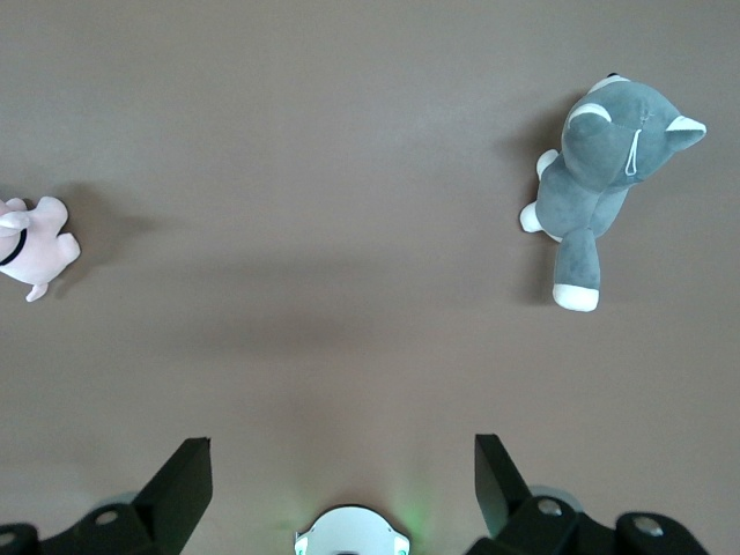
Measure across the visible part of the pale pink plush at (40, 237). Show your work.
Real size ≈ 14.0 cm
Edges: (40, 199), (40, 297)
Apparent size = 297 - 199 = 98 px
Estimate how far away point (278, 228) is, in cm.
63.3
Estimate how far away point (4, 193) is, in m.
0.632
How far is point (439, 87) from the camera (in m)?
0.586
